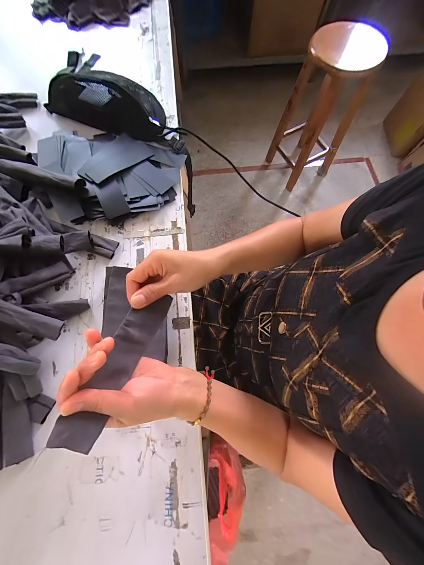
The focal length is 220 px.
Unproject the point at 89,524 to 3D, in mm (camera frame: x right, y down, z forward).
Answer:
(-181, 357, 329)

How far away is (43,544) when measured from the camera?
32.1 cm

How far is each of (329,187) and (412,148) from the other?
47.3 cm

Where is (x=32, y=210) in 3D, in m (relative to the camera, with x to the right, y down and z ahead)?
(-0.358, -0.144, 0.444)

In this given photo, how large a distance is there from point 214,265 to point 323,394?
0.193 meters

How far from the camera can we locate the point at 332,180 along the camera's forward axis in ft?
4.830

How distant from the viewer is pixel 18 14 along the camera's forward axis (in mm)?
744

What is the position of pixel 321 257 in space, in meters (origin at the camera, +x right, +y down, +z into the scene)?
(0.143, -0.033, 0.292)

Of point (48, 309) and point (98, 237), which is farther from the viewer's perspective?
point (98, 237)

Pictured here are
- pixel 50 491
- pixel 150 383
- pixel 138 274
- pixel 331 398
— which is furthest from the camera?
pixel 50 491

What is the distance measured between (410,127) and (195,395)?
1.811 meters

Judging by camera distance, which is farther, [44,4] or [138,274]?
[44,4]

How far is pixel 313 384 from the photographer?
241mm

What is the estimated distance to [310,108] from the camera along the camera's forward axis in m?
1.217

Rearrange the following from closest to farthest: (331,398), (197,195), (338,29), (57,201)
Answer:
(331,398) → (57,201) → (338,29) → (197,195)

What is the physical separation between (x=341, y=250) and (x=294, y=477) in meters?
0.306

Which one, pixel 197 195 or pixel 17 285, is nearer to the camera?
pixel 17 285

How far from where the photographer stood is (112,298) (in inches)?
15.22

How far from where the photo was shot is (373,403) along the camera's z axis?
0.193 metres

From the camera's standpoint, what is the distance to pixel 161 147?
52.3 cm

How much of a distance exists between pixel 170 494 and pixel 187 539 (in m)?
0.059

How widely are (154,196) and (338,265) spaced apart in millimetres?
380

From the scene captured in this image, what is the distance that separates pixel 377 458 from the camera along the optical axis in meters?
0.184
